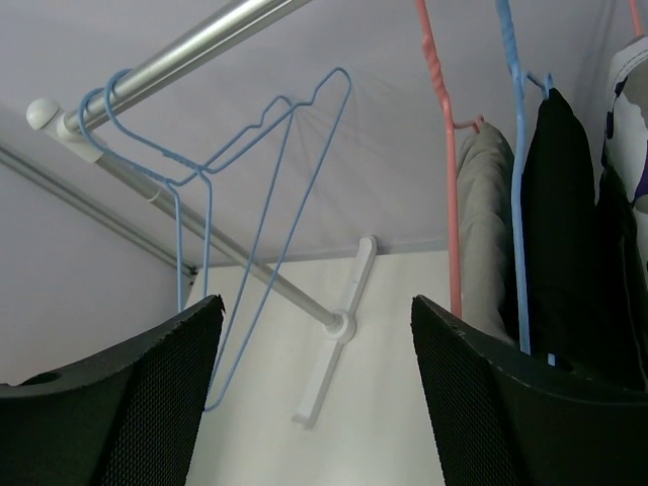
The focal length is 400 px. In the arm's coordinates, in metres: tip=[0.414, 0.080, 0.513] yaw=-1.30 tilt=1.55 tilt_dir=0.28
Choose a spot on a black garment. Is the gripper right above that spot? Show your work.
Black garment: at (561, 222)
Spot straight below the gripper: (511, 478)
Error right in the picture ≈ 0.113 m
Error up in the picture ≈ 0.106 m
Picture right, in the arm's axes = (cos(yaw), sin(yaw)) = (cos(-1.30), sin(-1.30)) = (0.267, -0.964)
Picture up, in the arm's axes = (-sin(yaw), cos(yaw)) = (0.964, 0.267)
Move = error right × picture right + error up × picture up = 0.113 × (0.267, -0.964) + 0.106 × (0.964, 0.267) = (0.132, -0.081) m
Goal = tip + move = (0.414, 0.080) + (0.132, -0.081) = (0.546, -0.001) m
Length of the move = √(0.132² + (-0.081)²) = 0.155 m
Lined up (within 0.02 m)? 0.155 ≥ 0.02, so no
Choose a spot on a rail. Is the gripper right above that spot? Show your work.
Rail: at (181, 56)
Spot straight below the gripper: (511, 478)
Error right in the picture ≈ -0.068 m
Error up in the picture ≈ 0.169 m
Picture right, in the arm's axes = (cos(yaw), sin(yaw)) = (cos(-1.30), sin(-1.30)) = (0.267, -0.964)
Picture up, in the arm's axes = (-sin(yaw), cos(yaw)) = (0.964, 0.267)
Move = error right × picture right + error up × picture up = -0.068 × (0.267, -0.964) + 0.169 × (0.964, 0.267) = (0.145, 0.111) m
Goal = tip + move = (0.414, 0.080) + (0.145, 0.111) = (0.559, 0.191) m
Length of the move = √(0.145² + 0.111²) = 0.183 m
Lined up (within 0.02 m)? 0.183 ≥ 0.02, so no
